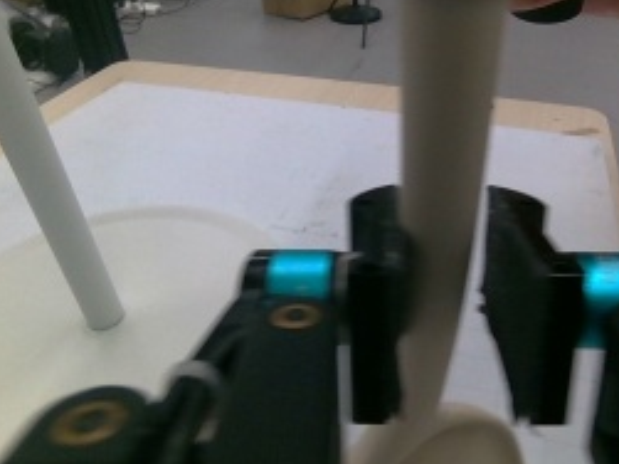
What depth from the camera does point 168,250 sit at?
0.36 m

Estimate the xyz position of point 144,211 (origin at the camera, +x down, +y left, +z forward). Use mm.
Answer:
(-15, 113, 396)

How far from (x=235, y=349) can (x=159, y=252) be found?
0.30 metres

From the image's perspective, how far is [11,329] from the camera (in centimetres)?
31.7

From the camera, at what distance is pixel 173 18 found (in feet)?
9.67

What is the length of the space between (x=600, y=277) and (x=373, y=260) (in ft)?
0.11

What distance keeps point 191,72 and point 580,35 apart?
263.8 centimetres

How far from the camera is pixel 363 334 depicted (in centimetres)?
8.0

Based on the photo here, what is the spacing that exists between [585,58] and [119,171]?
2.53 m

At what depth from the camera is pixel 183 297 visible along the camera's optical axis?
0.32 metres

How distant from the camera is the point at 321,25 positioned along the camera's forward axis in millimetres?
2756

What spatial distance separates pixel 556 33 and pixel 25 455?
3109 millimetres

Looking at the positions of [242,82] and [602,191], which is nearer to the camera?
[602,191]

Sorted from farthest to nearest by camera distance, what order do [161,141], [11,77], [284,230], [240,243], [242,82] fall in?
[242,82] > [161,141] > [284,230] > [240,243] > [11,77]

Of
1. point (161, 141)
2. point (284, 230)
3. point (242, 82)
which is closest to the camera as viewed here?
point (284, 230)

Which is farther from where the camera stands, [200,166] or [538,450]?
[200,166]

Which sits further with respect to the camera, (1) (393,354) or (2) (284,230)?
(2) (284,230)

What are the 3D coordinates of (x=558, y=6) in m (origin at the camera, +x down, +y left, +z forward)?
(-0.067, -0.074, 0.147)

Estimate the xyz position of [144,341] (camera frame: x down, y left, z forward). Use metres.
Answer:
(0.058, 0.085, 0.302)

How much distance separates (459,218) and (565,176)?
386mm

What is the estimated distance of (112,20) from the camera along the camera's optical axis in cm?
139.7

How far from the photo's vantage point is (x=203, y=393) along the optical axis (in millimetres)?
68

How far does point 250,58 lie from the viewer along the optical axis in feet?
8.03
